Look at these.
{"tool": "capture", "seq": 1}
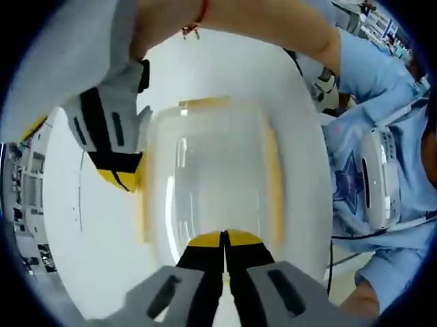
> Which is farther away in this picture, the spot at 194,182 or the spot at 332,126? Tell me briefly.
Probably the spot at 332,126.
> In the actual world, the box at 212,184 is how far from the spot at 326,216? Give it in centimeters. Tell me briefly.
~19.9 centimetres
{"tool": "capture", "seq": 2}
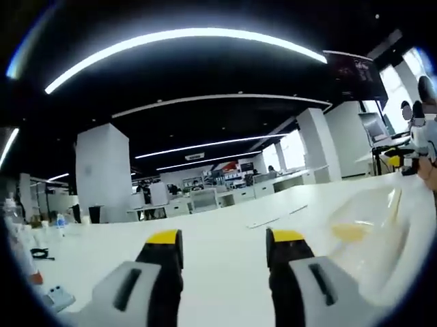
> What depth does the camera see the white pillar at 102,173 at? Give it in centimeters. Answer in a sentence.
The white pillar at 102,173 sits about 201.6 centimetres away.
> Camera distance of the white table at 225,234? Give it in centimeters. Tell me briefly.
Somewhere near 46.8 centimetres.
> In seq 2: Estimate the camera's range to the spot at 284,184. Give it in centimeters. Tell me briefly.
Around 327.8 centimetres.
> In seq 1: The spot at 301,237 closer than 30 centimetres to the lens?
yes
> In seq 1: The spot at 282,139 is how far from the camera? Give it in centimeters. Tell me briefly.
21.5 centimetres from the camera.
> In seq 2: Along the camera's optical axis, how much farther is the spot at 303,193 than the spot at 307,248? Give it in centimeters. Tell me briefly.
About 73.8 centimetres.
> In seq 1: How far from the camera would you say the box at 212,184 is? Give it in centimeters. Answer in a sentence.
The box at 212,184 sits about 21.0 centimetres away.
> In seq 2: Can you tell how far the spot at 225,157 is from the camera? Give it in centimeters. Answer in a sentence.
I'd say 508.8 centimetres.
